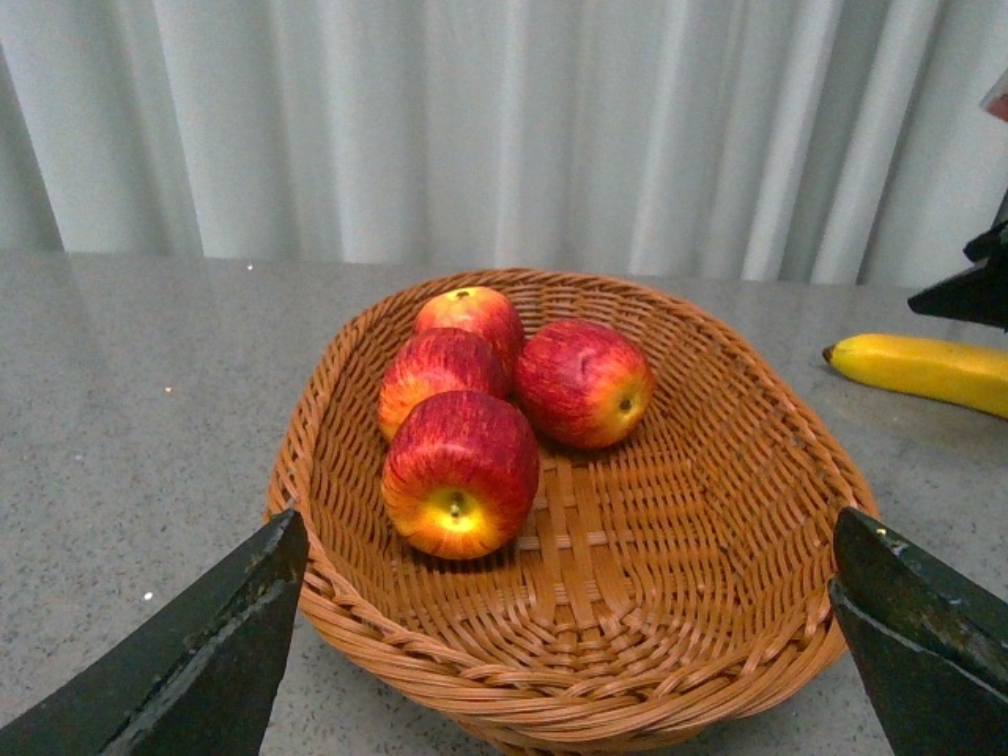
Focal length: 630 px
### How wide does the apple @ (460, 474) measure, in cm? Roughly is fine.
Close to 6 cm.

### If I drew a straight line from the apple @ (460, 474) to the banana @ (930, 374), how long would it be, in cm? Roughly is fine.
Roughly 37 cm in a straight line.

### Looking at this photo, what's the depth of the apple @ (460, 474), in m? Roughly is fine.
0.24 m.

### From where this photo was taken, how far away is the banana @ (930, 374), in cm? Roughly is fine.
The banana @ (930, 374) sits about 43 cm away.

